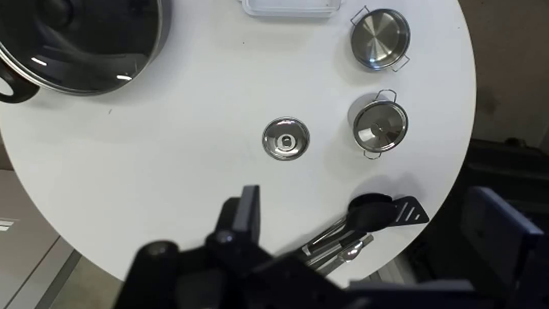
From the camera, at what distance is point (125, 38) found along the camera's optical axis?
59.1 centimetres

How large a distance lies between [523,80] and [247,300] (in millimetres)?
1972

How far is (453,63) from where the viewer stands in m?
0.676

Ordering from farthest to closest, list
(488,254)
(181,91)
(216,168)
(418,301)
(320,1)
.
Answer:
(216,168) > (181,91) > (320,1) > (488,254) > (418,301)

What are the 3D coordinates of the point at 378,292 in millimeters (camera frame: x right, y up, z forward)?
(27, -36, 96)

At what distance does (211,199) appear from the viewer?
788mm

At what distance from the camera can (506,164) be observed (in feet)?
4.826

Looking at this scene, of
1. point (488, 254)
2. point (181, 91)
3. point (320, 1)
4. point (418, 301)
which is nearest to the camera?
point (418, 301)

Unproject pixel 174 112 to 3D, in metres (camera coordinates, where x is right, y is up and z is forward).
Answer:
(-0.188, 0.078, 0.712)

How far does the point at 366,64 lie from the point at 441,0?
0.166 meters

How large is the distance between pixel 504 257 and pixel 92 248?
34.68 inches

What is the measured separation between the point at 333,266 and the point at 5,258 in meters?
1.050

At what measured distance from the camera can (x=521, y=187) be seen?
51.42 inches

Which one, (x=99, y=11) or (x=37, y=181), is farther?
(x=37, y=181)

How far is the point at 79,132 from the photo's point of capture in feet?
2.396

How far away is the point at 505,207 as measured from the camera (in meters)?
0.135

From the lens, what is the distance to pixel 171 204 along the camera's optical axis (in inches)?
31.27

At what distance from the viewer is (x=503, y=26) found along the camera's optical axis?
1.564 m

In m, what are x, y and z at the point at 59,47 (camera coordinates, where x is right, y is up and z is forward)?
(-0.330, 0.165, 0.592)

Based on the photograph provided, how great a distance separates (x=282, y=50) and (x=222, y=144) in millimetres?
215

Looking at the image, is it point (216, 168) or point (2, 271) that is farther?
point (2, 271)

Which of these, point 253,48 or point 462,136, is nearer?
point 253,48

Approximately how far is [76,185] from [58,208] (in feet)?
0.242
